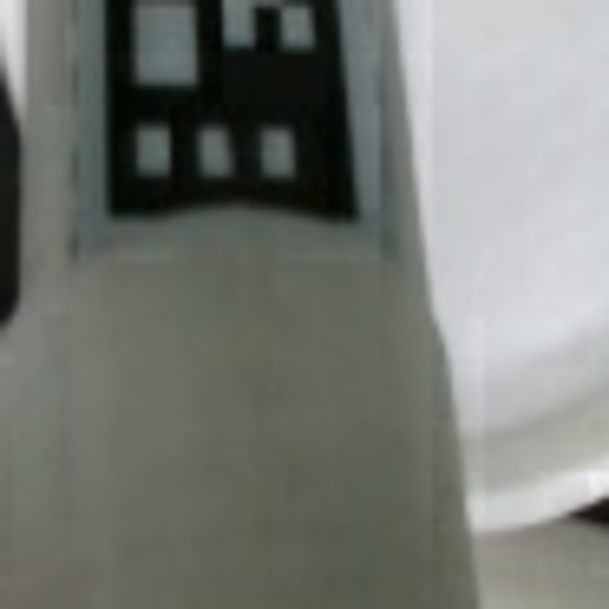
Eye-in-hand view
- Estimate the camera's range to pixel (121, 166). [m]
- 0.082 metres
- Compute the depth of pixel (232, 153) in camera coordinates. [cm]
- 8.4 centimetres
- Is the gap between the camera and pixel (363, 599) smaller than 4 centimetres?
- no
